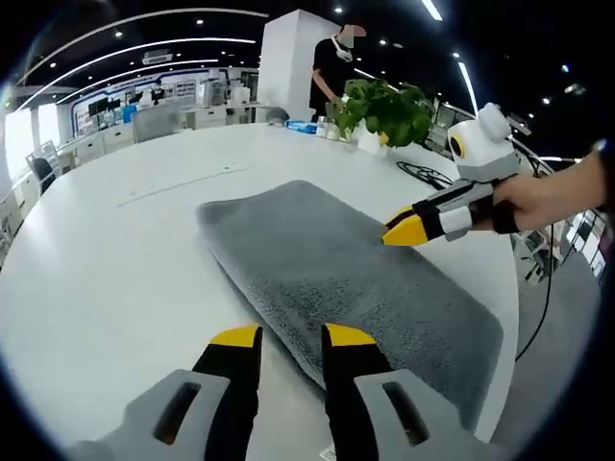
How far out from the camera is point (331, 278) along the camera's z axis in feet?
0.570

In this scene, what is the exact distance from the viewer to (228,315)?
0.492 ft

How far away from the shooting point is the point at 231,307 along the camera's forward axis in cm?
15.6

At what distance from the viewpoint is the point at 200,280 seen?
0.172m

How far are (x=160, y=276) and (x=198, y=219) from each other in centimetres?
7.6

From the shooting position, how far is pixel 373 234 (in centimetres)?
22.9

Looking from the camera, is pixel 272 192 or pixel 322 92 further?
pixel 322 92

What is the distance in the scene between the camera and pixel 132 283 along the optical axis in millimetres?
149

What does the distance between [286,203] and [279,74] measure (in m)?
3.472

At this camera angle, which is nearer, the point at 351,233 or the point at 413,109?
the point at 351,233

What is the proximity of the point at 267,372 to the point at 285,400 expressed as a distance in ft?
0.082

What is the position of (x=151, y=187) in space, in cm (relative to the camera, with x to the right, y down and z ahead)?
(-28.3, -8.8, 30.1)

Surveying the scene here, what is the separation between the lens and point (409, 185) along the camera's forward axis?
1.508 ft

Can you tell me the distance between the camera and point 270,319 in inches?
5.44

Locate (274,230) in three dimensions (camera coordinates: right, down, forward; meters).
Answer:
(-0.029, -0.005, 0.216)

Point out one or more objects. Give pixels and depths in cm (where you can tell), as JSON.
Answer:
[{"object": "white desk", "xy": [107, 259]}, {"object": "grey towel", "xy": [346, 273], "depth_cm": 18.0}, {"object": "person", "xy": [332, 67], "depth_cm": 120.5}, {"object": "potted plant", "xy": [389, 108], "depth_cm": 51.0}]

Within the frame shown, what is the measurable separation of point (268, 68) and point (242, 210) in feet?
12.591

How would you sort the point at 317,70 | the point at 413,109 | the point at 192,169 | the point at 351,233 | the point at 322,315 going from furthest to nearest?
the point at 317,70
the point at 413,109
the point at 192,169
the point at 351,233
the point at 322,315
